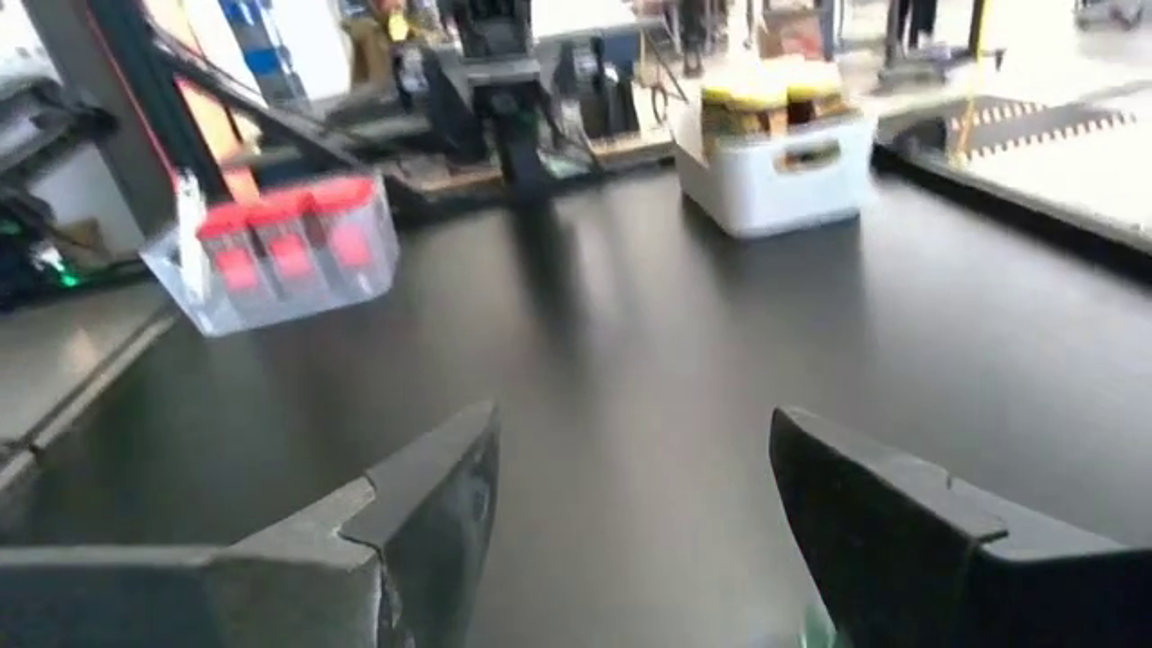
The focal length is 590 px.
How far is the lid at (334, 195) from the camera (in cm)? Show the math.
True size ≈ 5.8 cm
Endpoints: (312, 200), (375, 186)
Size in the image = √((375 - 312)² + (200 - 186)²) = 65 px
Distance from the camera = focal length · true size / size in the image = 590 · 5.8 / 65 = 52.6 cm
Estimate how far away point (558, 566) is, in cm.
26.6
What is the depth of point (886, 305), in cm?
39.5
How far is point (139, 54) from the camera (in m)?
0.572
